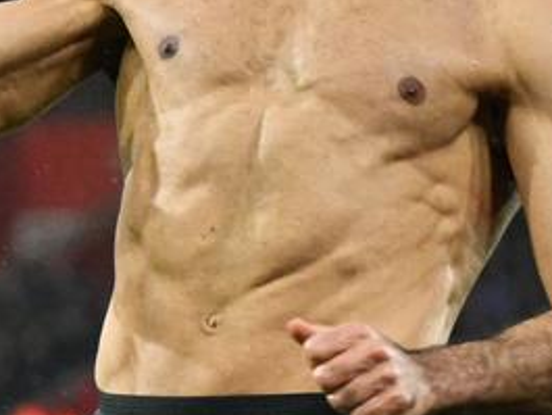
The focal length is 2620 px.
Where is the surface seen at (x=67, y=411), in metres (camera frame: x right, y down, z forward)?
(-1.44, 1.41, 18.15)

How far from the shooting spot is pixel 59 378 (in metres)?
18.4

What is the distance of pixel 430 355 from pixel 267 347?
0.45 m

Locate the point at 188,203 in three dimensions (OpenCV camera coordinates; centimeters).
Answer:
(-14, -1, 422)

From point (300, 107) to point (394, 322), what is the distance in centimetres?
39

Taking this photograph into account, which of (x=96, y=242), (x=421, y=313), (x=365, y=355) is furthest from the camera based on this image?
(x=96, y=242)

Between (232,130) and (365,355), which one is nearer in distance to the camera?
(365,355)

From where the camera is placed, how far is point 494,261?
17.2 meters

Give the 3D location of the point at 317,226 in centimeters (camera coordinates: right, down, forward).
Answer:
(7, 3, 414)

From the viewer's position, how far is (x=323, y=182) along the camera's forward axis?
13.7ft

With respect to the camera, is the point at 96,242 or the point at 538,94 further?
the point at 96,242

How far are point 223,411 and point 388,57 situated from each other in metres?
0.64

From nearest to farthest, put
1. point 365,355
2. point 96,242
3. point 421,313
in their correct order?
point 365,355 < point 421,313 < point 96,242

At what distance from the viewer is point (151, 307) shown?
421 centimetres

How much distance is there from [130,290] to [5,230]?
1760cm

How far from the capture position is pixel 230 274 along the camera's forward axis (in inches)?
163

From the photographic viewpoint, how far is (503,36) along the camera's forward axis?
427 cm

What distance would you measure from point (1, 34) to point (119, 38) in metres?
0.22

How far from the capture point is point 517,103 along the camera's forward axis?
426 cm

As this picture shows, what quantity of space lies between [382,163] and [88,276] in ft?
51.6

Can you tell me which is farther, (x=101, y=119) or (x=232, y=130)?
(x=101, y=119)

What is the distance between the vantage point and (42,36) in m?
4.41

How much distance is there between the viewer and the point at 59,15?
4.43 meters
